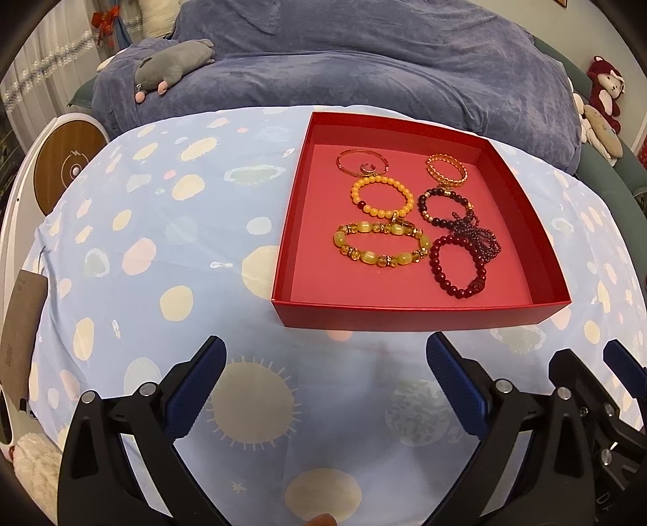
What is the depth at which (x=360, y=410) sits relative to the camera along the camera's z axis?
5.76 inches

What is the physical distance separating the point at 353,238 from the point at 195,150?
10.84 inches

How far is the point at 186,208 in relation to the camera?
0.797ft

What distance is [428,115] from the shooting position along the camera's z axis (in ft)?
2.222

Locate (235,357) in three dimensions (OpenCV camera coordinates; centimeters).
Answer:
(-6.5, 6.8, 16.5)

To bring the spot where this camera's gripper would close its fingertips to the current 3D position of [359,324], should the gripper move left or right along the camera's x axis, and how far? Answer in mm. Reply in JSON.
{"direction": "right", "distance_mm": 24}

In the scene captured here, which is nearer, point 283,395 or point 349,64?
point 283,395

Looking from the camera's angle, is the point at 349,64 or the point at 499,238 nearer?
the point at 499,238

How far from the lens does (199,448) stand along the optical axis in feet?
0.409

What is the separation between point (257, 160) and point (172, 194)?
116 mm

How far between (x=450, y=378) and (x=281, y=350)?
11.9 centimetres

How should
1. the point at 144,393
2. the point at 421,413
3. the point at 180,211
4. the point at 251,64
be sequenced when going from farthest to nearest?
the point at 251,64, the point at 180,211, the point at 421,413, the point at 144,393

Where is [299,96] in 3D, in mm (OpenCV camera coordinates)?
(-80, -541, 675)

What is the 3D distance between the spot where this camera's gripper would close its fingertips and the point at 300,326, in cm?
4.8

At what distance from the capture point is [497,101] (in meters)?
0.629

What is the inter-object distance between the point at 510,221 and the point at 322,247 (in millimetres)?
220

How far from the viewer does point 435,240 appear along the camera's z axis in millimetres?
215

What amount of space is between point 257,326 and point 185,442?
4.38 inches

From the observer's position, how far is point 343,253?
20.8 cm

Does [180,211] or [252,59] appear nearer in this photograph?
[180,211]

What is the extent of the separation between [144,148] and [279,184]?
31.7 centimetres

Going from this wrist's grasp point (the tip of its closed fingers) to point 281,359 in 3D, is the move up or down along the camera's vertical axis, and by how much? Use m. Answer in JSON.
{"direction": "down", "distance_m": 0.033}

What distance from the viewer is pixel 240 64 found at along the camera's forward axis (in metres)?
0.748

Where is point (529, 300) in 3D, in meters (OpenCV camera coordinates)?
(0.205, 0.037, 0.184)

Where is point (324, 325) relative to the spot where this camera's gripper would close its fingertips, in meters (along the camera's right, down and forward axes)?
(0.001, 0.009, 0.040)

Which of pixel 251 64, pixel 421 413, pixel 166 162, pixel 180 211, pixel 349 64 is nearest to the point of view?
pixel 421 413

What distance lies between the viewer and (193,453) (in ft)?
0.399
